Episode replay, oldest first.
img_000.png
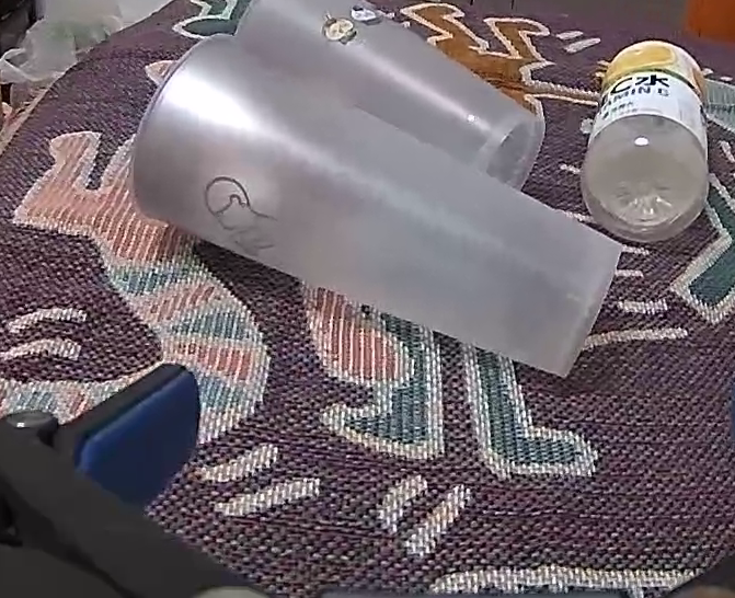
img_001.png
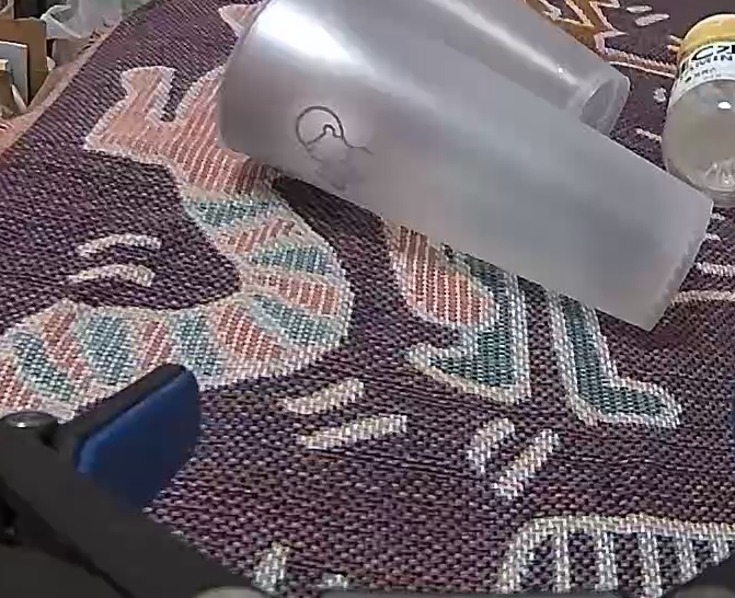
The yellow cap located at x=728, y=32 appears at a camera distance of 38.6 centimeters.
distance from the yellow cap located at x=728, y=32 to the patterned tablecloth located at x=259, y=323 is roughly 29.4 centimeters
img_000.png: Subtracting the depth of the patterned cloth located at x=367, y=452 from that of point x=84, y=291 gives 4.4 centimeters.
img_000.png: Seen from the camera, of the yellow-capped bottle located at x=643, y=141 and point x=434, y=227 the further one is the yellow-capped bottle located at x=643, y=141.
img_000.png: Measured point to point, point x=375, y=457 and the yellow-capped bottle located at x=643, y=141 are 19.1 centimeters apart.
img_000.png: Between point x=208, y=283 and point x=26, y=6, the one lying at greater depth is point x=26, y=6.
